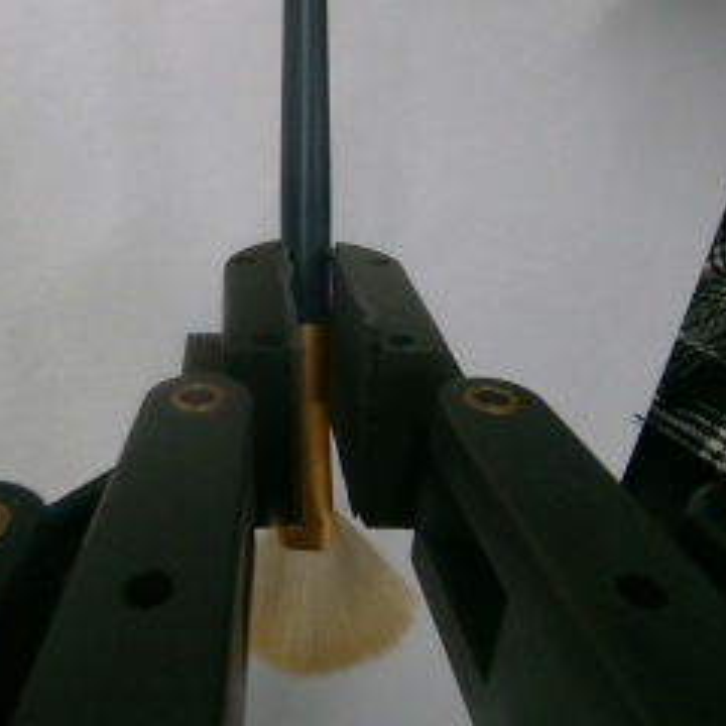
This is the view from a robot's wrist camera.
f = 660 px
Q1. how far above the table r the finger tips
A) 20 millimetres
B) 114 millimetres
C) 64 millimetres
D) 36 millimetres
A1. C

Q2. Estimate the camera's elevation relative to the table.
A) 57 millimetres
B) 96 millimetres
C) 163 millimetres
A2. C

